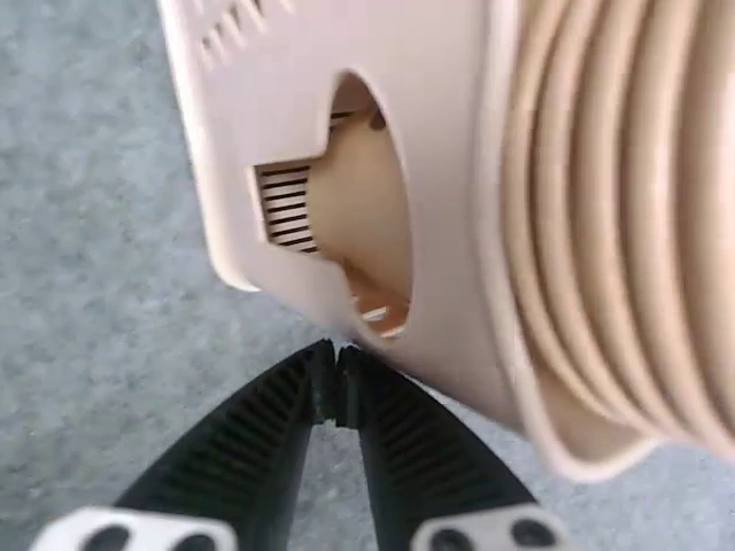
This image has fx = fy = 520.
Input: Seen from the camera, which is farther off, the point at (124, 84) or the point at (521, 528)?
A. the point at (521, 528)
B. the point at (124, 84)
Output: B. the point at (124, 84)
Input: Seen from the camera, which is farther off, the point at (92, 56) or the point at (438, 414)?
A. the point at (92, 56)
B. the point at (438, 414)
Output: A. the point at (92, 56)
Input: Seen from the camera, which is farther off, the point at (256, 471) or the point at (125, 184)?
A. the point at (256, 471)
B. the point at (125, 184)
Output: B. the point at (125, 184)
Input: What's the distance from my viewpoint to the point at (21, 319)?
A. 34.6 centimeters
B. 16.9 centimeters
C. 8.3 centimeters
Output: B. 16.9 centimeters
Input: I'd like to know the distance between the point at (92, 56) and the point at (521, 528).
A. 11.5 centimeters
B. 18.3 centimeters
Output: B. 18.3 centimeters
